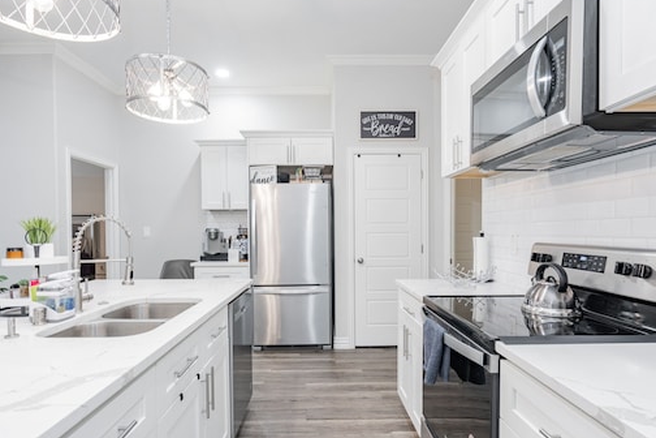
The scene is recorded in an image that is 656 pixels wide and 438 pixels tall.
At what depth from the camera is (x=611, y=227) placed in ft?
4.84

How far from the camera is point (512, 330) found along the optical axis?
1.23m

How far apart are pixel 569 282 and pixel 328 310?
101 inches

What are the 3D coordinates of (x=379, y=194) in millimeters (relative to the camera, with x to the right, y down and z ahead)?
(520, -236, 3920)

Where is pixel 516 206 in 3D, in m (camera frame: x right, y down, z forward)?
(1.08, -0.07, 2.23)

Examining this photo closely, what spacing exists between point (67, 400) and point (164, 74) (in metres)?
1.88

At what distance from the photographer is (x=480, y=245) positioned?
2505 millimetres

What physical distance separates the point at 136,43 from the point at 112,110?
135cm

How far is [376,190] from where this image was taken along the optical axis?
392 cm

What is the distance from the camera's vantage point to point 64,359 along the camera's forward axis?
37.7 inches

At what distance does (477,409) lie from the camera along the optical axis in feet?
4.05

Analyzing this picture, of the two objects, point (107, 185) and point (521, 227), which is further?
point (107, 185)

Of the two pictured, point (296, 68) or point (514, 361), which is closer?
point (514, 361)

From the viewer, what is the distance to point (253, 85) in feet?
15.6

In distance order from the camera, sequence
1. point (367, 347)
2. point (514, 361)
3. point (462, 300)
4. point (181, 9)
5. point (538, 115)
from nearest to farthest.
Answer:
point (514, 361), point (538, 115), point (462, 300), point (181, 9), point (367, 347)

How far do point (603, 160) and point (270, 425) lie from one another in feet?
7.40

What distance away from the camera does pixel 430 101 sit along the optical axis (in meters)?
3.99

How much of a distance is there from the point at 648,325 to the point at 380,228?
108 inches

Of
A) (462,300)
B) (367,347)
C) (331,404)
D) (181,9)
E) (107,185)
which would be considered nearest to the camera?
(462,300)

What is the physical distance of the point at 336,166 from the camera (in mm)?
3946

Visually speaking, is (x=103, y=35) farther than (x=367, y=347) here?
No

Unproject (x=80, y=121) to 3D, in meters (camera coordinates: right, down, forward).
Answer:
(-2.66, -1.03, 4.11)

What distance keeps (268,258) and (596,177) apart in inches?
114
